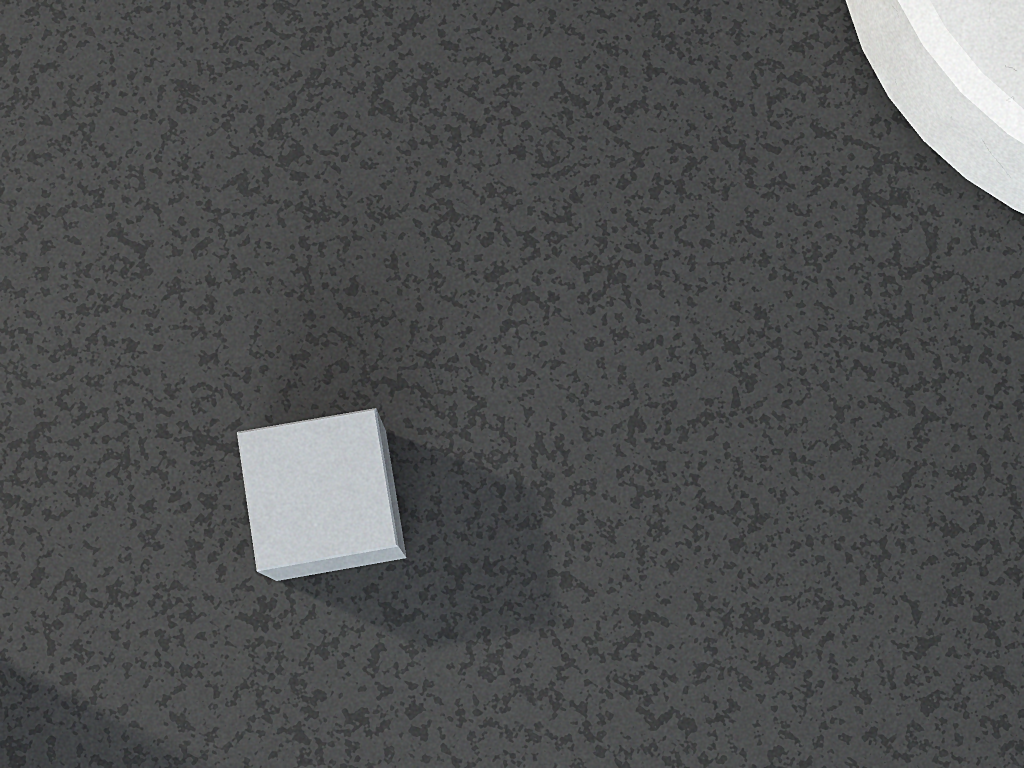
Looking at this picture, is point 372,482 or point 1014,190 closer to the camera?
point 372,482

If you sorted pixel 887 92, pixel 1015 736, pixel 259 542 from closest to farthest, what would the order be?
pixel 259 542 → pixel 1015 736 → pixel 887 92

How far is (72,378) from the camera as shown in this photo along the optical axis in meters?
0.319

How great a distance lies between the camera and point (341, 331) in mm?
322

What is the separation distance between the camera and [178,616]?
0.309 m

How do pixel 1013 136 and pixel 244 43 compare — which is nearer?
pixel 1013 136

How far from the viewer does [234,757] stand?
304 mm

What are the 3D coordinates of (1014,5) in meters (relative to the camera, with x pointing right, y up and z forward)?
(0.100, 0.076, 0.300)

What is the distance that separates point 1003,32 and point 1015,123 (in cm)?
1.8

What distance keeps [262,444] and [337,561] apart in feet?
0.089

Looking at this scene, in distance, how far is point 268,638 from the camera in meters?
0.309

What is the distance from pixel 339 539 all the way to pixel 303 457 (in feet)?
0.057

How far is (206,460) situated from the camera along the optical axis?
0.316 meters

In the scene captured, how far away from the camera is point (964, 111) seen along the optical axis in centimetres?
30.5

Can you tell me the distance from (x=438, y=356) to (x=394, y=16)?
0.078 meters

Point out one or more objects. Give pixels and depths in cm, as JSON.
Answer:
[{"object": "cube", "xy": [321, 495], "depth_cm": 28.7}]

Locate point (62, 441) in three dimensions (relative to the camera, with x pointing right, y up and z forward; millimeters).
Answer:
(-94, -12, 316)

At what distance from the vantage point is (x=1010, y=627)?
1.019 ft
